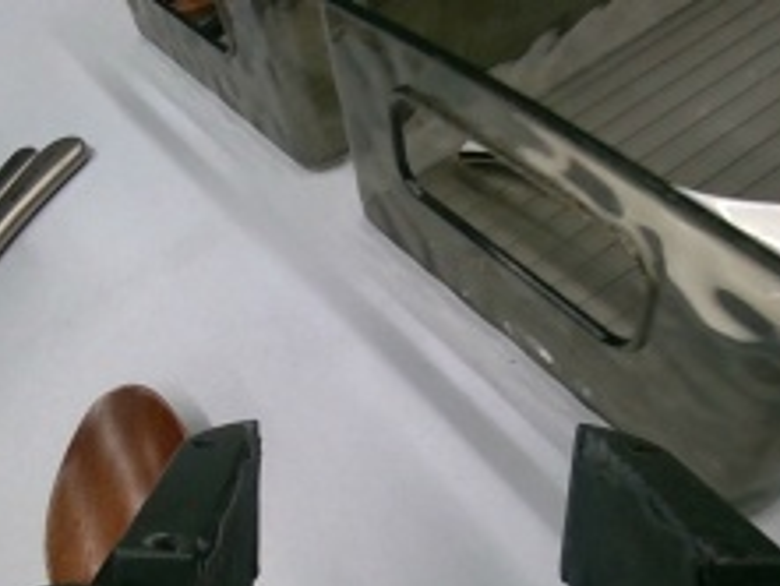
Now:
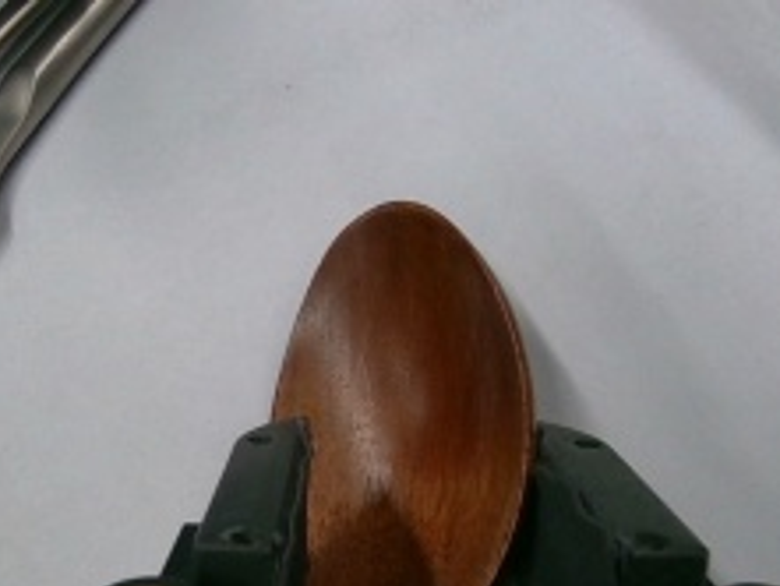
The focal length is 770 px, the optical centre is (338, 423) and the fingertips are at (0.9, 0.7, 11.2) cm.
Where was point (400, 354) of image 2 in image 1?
[133, 493]
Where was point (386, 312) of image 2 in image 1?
[120, 462]
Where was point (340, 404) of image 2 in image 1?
[82, 537]
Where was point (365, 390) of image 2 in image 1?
[99, 523]
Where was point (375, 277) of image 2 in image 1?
[114, 436]
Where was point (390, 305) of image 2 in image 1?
[123, 457]
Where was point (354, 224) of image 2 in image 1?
[97, 402]
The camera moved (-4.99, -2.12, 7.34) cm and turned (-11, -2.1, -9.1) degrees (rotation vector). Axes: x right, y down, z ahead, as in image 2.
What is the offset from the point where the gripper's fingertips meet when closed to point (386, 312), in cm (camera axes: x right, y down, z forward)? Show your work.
Match in image 1: (120, 462)
Lens distortion: small
Without the rotation = (120, 462) rotated by (11, 2.1, 9.1) degrees = (156, 281)
Disparity in x = 156 - 386 = -230 px
Pixels from centre = 156 - 338 = -182 px
Depth = (focal length · move right - pixels from centre · move ahead) / disparity = (770 · (-4.99) - (-182) · 7.34) / (-230) = (-3842.3 - (-1335.88)) / (-230) = -2506.42 / (-230) = 10.9 cm
Right of the camera = (x - centre x) · depth / focal length = (386 - 338) · 10.9 / 770 = 0.7 cm
Down from the camera = (y - centre y) · depth / focal length = (312 - 423) · 10.9 / 770 = -1.6 cm
Offset = (right, down, depth) - fingertips = (0.7, -1.6, 10.9) - (0.9, 0.7, 11.2) = (-0.2, -2.3, -0.3) cm
Between the fingers? no
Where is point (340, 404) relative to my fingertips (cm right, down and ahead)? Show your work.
Match in image 1: (82, 537)
Lens distortion: small
Without the rotation = (82, 537) rotated by (11, 2.1, 9.1) degrees = (111, 350)
Disparity in x = 111 - 340 = -229 px
Pixels from centre = 111 - 338 = -227 px
Depth = (focal length · move right - pixels from centre · move ahead) / disparity = (770 · (-4.99) - (-227) · 7.34) / (-229) = (-3842.3 - (-1666.18)) / (-229) = -2176.12 / (-229) = 9.5 cm
Right of the camera = (x - centre x) · depth / focal length = (340 - 338) · 9.5 / 770 = 0.0 cm
Down from the camera = (y - centre y) · depth / focal length = (404 - 423) · 9.5 / 770 = -0.2 cm
Offset = (right, down, depth) - fingertips = (0.0, -0.2, 9.5) - (0.9, 0.7, 11.2) = (-0.9, -0.9, -1.7) cm
Between the fingers? maybe
